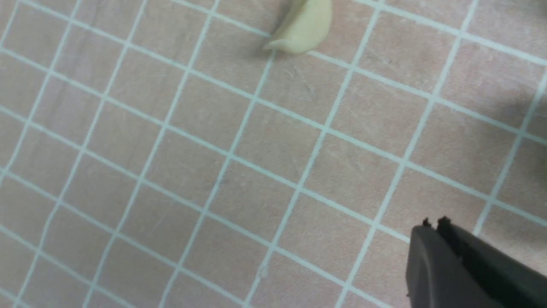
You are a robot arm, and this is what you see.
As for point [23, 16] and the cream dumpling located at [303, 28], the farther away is point [23, 16].
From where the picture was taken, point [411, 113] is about 22 centimeters away.
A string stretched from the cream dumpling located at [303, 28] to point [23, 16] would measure 21 centimeters.
